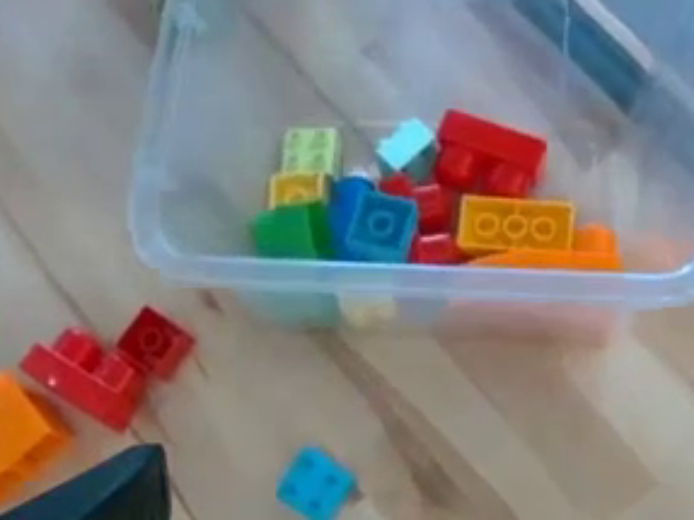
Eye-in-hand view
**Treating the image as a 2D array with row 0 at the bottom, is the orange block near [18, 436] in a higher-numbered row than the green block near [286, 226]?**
no

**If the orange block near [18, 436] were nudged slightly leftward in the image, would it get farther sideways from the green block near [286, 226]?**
yes

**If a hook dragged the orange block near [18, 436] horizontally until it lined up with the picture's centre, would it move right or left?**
right

